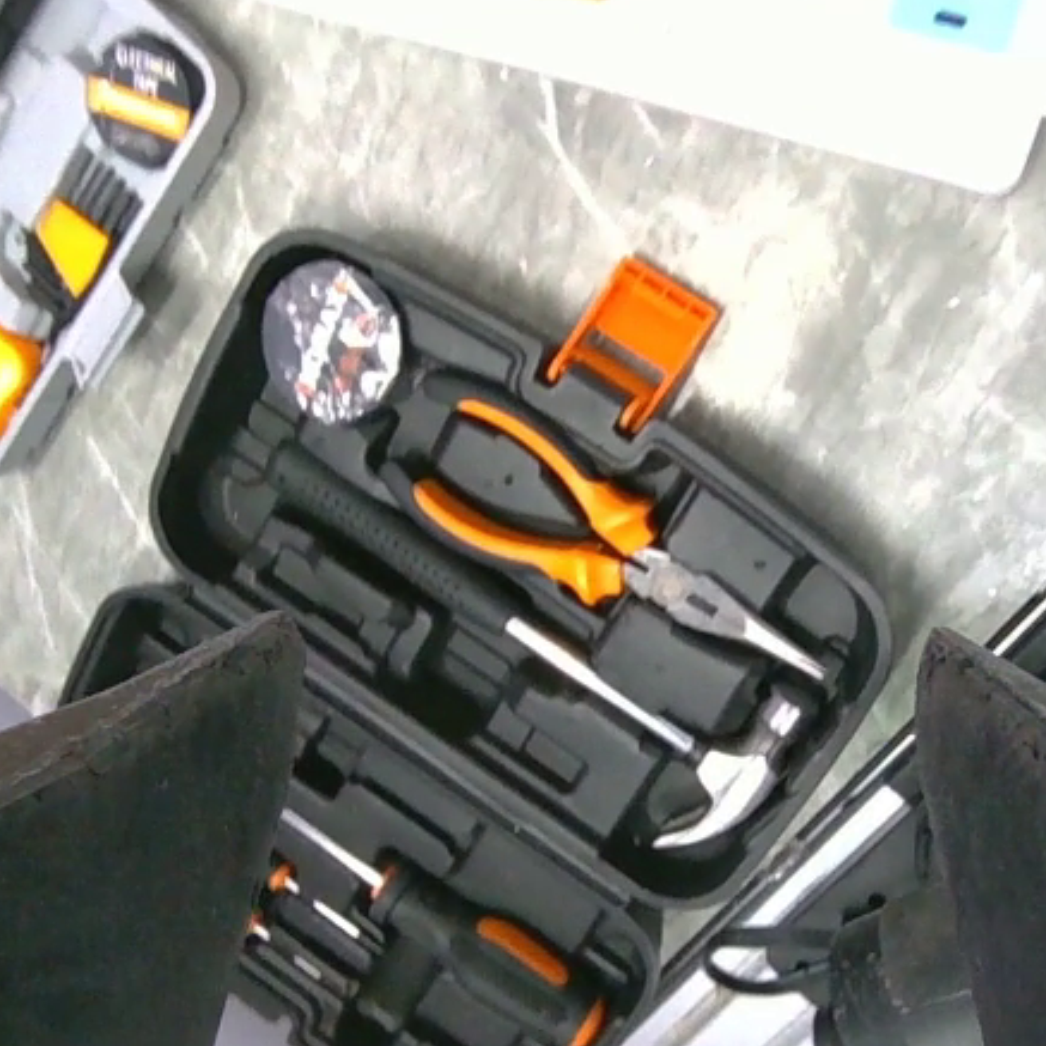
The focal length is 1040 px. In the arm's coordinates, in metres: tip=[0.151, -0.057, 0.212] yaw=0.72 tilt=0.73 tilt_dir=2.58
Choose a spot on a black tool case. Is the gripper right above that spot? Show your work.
Black tool case: pixel (472, 769)
Where the gripper would land: (792, 457)
Offset right in the picture ≈ -0.106 m
Offset up in the picture ≈ -0.113 m
Picture right, in the arm's axes = (cos(yaw), sin(yaw)) = (cos(0.72), sin(0.72)) = (0.752, 0.659)
Picture up, in the arm's axes = (-sin(yaw), cos(yaw)) = (-0.659, 0.752)
Move = offset right · picture right + offset up · picture up = -0.106 · (0.752, 0.659) + (-0.113) · (-0.659, 0.752) = (-0.005, -0.155) m
New position = tip + move = (0.151, -0.057) + (-0.005, -0.155) = (0.146, -0.212) m
Length of the move = √((-0.005)² + (-0.155)²) = 0.155 m
Lined up (within 0.02 m)? 0.155 ≥ 0.02, so no
